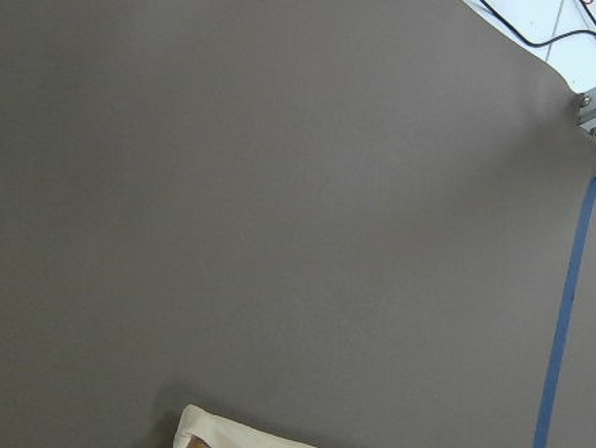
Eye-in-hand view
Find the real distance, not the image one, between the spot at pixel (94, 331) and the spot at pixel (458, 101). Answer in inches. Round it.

I'd say 11 inches.

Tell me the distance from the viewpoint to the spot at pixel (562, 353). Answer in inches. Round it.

Approximately 16 inches.

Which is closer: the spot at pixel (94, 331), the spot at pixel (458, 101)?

The spot at pixel (94, 331), by the look of it.

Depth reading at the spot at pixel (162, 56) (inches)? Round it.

Its depth is about 13 inches.

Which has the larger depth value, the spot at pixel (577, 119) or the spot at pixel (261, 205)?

The spot at pixel (577, 119), I'd say.

